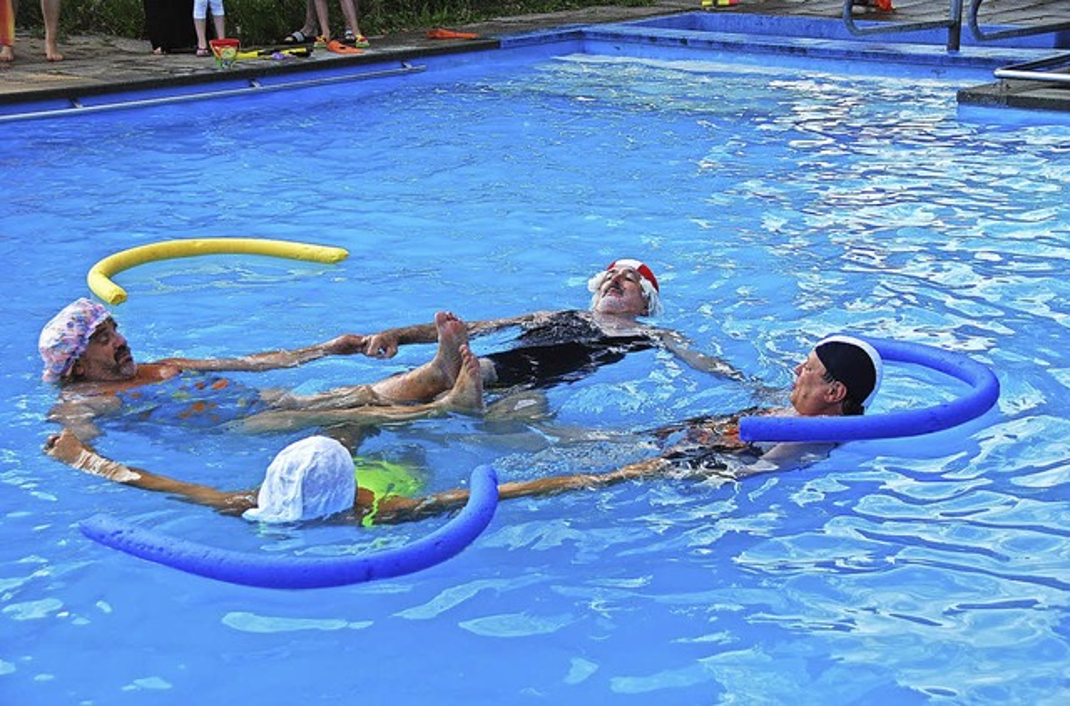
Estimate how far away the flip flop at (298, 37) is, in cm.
1664.8
